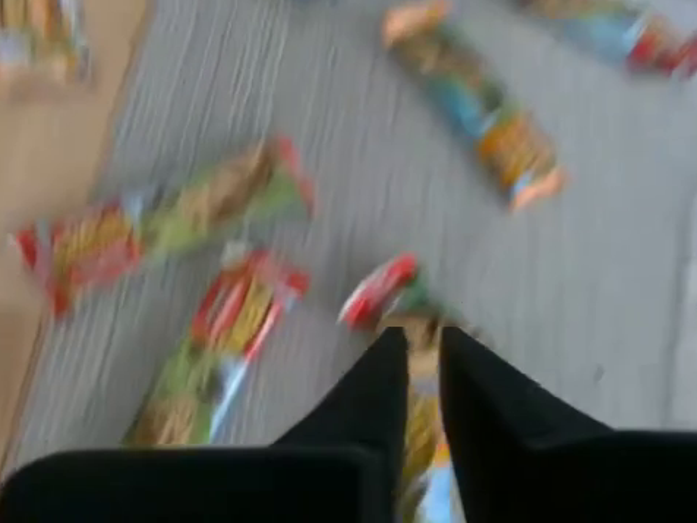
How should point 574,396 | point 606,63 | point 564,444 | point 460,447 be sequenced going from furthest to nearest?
point 606,63, point 574,396, point 460,447, point 564,444

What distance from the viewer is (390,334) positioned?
3.82 inches

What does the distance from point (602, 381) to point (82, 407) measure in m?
0.241

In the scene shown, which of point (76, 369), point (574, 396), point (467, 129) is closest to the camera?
point (76, 369)

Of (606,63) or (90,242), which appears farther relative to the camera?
(606,63)

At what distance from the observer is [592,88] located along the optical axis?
285 millimetres

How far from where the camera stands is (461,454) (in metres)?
0.081

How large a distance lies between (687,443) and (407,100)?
0.253 metres

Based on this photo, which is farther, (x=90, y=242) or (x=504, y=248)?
(x=504, y=248)

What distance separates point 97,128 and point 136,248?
7.1 centimetres

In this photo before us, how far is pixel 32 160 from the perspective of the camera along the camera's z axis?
22.8cm

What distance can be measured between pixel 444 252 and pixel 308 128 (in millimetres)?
97

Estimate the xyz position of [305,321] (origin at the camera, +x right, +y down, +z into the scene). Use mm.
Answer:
(-20, 28, 223)

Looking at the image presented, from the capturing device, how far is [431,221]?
0.245m

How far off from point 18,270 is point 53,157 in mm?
56

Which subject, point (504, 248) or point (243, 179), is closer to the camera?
point (243, 179)

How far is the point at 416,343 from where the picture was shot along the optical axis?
0.216m

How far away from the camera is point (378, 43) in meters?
0.272

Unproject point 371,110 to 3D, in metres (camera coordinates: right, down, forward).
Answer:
(0.013, -0.082, 0.259)

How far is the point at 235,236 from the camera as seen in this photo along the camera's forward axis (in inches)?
9.07

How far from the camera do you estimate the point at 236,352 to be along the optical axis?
201 mm

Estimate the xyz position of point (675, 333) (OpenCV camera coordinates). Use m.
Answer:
(0.177, 0.039, 0.246)

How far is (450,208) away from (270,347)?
116 millimetres
